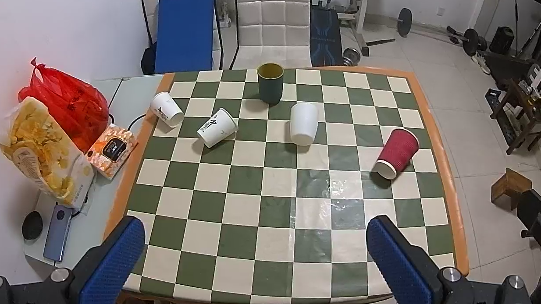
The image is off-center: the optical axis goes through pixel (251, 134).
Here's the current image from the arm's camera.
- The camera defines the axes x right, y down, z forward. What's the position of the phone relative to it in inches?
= (-20.4, 10.0, 21.3)
